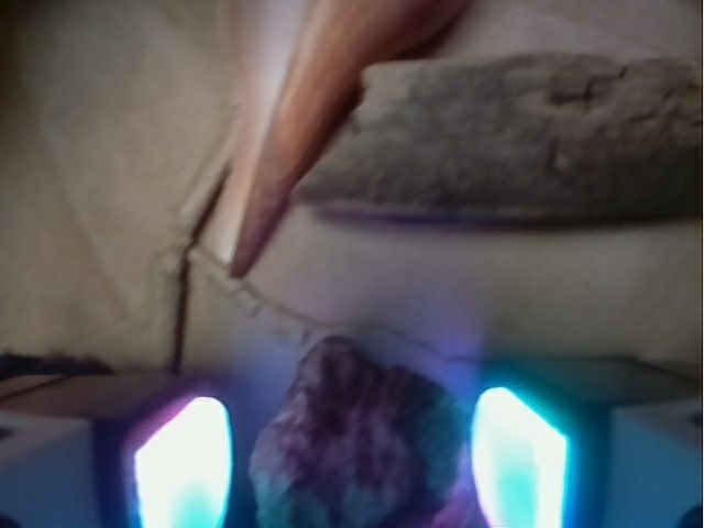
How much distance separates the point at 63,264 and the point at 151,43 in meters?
0.056

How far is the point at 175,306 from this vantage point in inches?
3.30

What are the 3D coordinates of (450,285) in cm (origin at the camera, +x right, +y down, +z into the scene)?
(2.5, 0.3, 7.8)

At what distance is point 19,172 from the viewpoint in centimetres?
8.3

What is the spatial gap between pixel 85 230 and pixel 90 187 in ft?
0.034

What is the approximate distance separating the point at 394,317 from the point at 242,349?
3.5 centimetres

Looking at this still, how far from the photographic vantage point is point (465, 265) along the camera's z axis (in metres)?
0.077

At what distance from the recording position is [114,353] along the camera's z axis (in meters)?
0.085

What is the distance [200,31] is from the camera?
77 millimetres

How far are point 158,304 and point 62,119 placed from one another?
51mm

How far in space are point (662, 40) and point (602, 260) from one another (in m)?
0.050

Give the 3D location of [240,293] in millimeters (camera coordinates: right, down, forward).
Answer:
(-21, 5, 83)

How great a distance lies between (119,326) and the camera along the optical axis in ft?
0.277

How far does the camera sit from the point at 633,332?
0.074m

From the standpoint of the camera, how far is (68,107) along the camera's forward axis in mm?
82

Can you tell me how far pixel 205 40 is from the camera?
0.077m

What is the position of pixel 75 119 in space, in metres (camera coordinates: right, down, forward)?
(-0.062, -0.036, 0.082)
